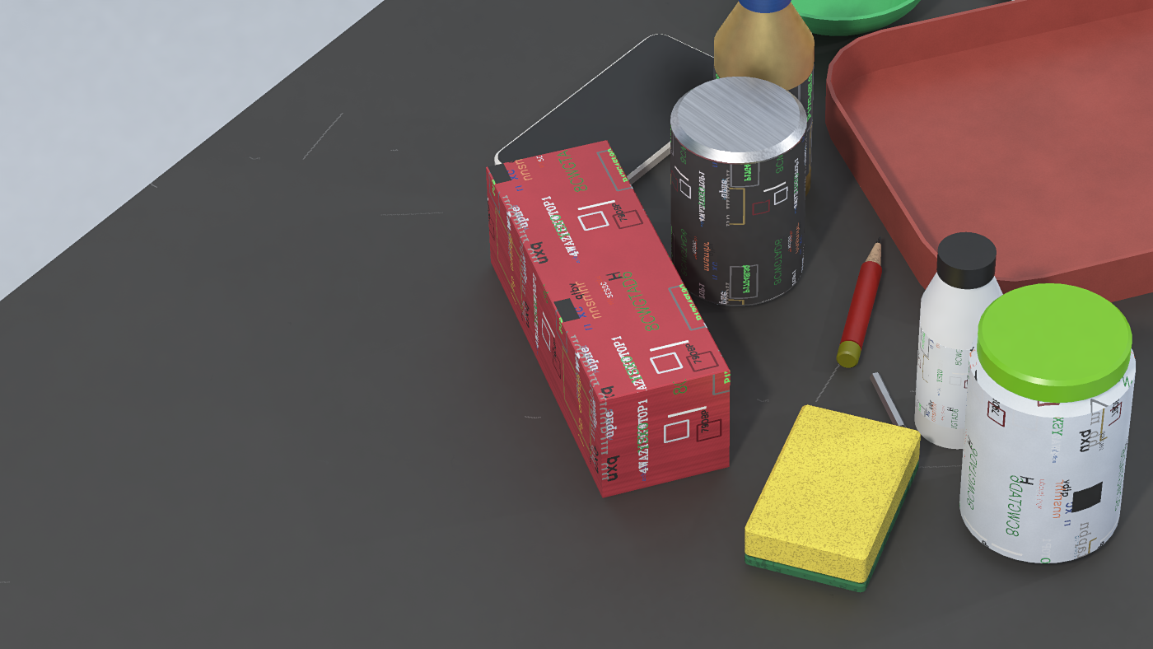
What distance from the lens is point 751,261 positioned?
1.938m

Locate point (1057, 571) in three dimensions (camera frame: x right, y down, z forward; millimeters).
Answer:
(245, 126, 1808)

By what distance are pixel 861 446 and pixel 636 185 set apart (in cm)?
27.4

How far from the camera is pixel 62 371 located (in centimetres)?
193.9

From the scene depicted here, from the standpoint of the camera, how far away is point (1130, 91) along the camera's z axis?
2095mm

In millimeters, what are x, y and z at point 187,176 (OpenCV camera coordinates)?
(-226, -86, 2062)

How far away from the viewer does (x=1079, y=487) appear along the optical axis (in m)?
1.771

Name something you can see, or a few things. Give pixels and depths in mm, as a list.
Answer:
- jar [1047, 423]: 1740 mm
- sponge [833, 498]: 1813 mm

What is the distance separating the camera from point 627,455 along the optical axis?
184.0 cm

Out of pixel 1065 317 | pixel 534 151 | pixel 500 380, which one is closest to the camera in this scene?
pixel 1065 317

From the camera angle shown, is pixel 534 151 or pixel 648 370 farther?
pixel 534 151

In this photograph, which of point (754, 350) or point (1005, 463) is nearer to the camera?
point (1005, 463)

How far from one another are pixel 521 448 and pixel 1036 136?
1.278 feet

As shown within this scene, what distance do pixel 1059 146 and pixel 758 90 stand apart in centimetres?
22.2

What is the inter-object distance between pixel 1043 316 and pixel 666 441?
0.212 m

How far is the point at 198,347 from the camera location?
195.1 centimetres

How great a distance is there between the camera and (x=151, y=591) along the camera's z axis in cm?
181.3

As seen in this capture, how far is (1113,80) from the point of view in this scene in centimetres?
210.3
